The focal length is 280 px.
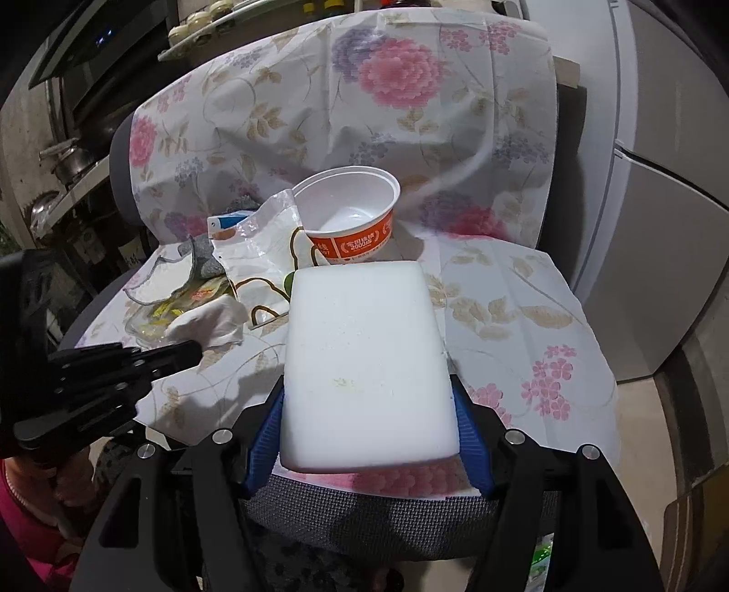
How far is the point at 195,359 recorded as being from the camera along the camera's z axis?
0.539 feet

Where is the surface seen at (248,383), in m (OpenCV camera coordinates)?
(-0.101, 0.063, 0.219)

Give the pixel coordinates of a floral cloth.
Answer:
(346,105)

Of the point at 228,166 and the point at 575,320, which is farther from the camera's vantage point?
the point at 228,166

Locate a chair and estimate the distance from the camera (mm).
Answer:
(410,519), 135 mm

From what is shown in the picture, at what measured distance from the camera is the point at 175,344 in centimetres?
15.6

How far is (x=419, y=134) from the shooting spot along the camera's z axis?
0.299 meters

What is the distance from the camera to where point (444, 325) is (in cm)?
24.6

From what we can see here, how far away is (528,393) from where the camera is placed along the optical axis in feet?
0.582

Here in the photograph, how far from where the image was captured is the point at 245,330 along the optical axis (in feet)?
0.868

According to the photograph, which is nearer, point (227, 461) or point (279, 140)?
point (227, 461)

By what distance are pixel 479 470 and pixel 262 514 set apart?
0.164 metres

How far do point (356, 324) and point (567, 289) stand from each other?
0.268 metres

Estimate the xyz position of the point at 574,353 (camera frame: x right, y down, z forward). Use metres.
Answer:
(0.178, 0.037, 0.191)

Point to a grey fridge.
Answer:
(661, 255)

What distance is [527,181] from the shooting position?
296 mm

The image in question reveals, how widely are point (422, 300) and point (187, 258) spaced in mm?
348

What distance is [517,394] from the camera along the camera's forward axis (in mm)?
179

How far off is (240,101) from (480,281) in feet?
1.338

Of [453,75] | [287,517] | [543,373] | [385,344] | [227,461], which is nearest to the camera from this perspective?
[227,461]
